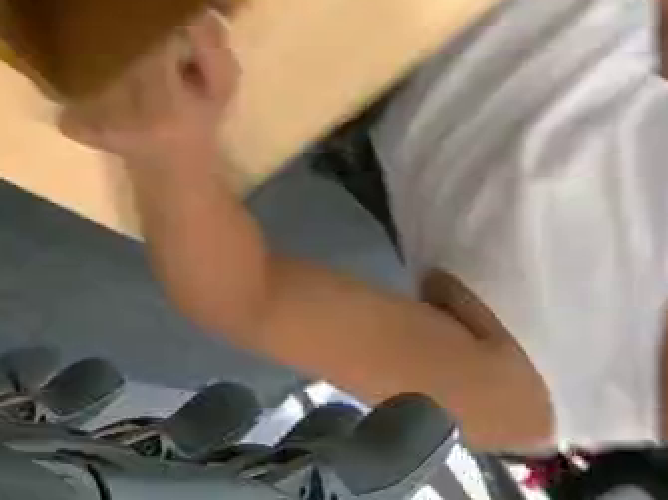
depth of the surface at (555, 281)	84.5 cm
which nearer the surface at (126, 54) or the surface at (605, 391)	the surface at (126, 54)
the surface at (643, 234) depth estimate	85.4 cm
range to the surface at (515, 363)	82.7 cm
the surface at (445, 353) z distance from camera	79.3 cm
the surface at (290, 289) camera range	71.8 cm
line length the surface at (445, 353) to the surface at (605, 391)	15.9 cm
